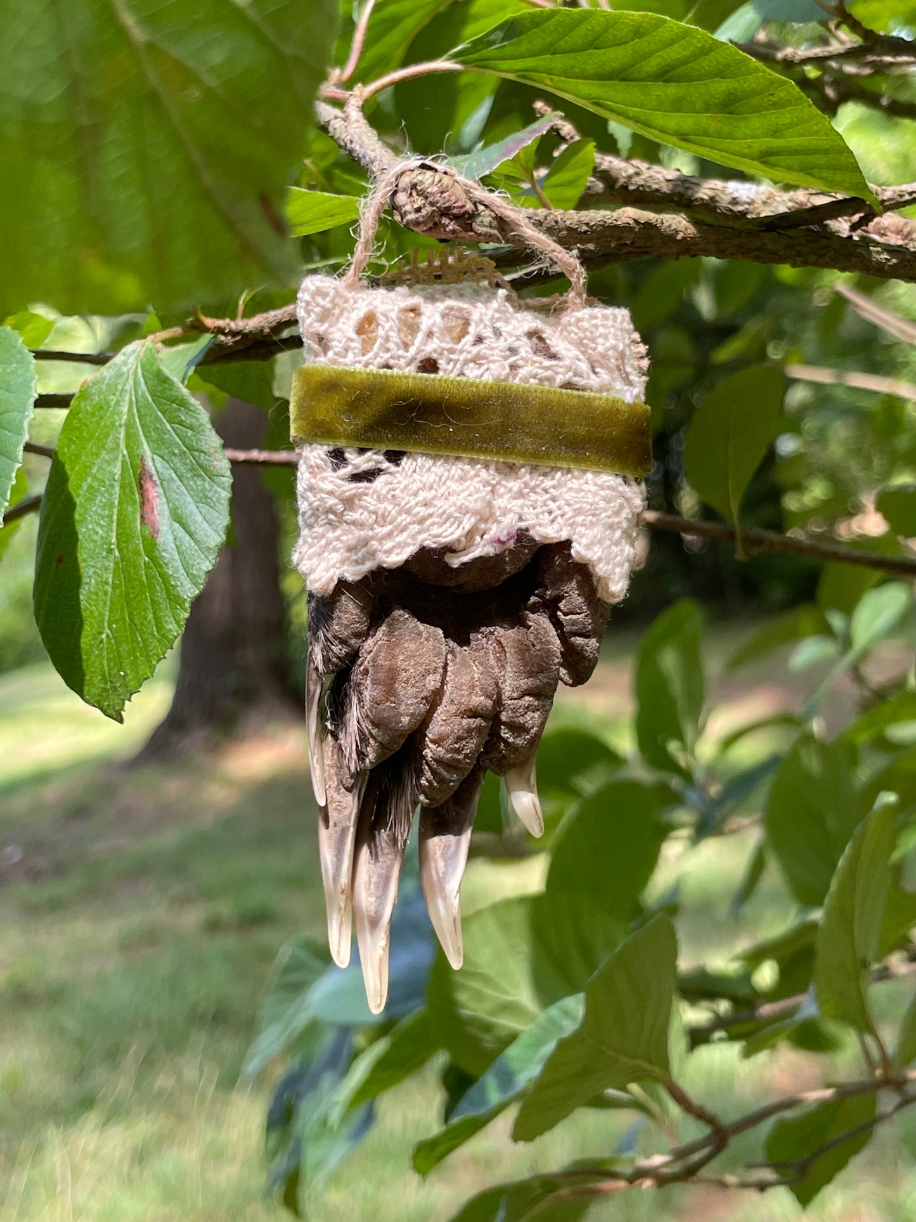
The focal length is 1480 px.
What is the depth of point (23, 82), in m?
0.129
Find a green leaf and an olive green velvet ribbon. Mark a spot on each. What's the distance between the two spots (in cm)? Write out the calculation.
Green leaf: at (672, 89), depth: about 20.2 cm
Olive green velvet ribbon: at (468, 419), depth: about 19.4 cm
Gap across the image: about 5.4 cm
Depth gap = 20.2 - 19.4 = 0.8 cm
Straight-line distance = sqrt(gap across the image^2 + depth gap^2) = sqrt(5.4^2 + 0.8^2) = 5.5 cm
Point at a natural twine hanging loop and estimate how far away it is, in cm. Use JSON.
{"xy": [478, 197], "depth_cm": 19.6}
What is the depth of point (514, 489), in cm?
19.7
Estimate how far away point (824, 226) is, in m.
0.230
